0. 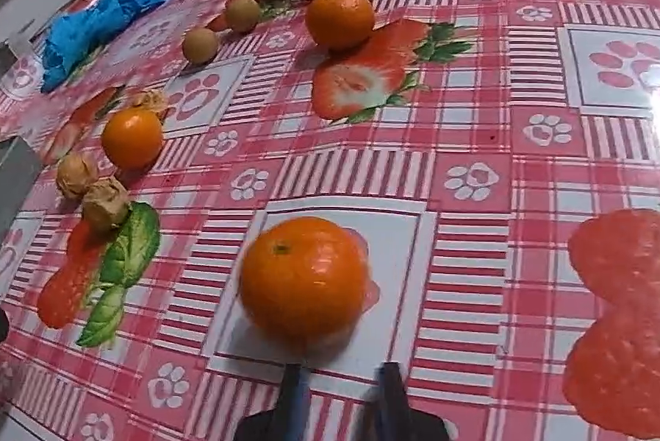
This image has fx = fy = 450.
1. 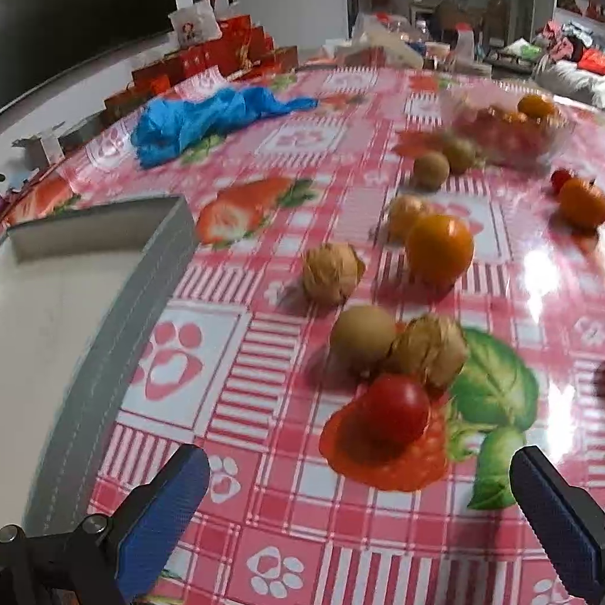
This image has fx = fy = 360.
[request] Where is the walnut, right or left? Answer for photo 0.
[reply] left
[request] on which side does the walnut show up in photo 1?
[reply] right
